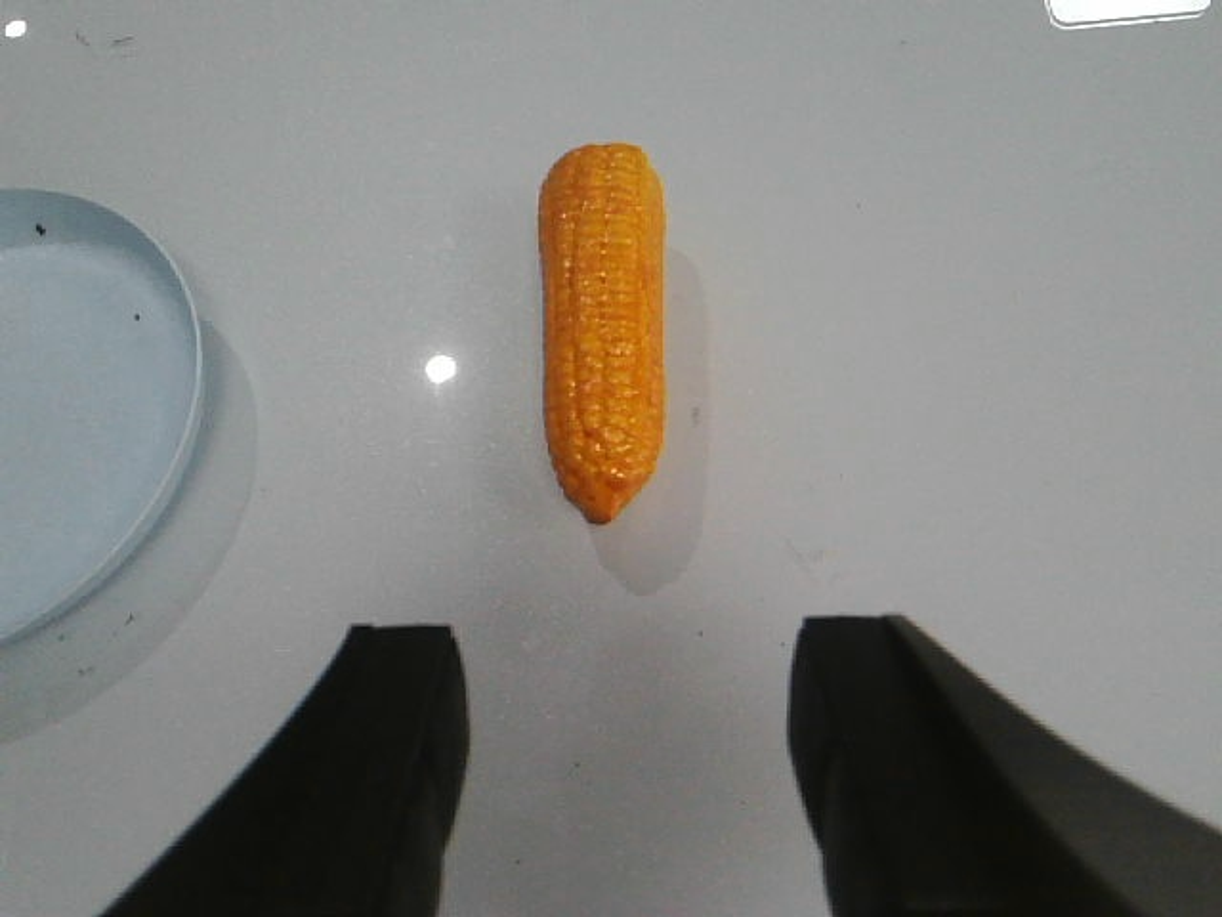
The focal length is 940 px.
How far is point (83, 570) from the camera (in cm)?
32.3
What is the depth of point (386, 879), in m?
0.075
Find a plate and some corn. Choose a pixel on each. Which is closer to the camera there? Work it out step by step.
Plate: pixel (100, 323), depth ≈ 36.7 cm
Corn: pixel (600, 195), depth ≈ 31.2 cm
Compare the depths: 31.2 < 36.7
Closer to the camera: corn
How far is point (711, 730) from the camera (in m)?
0.281
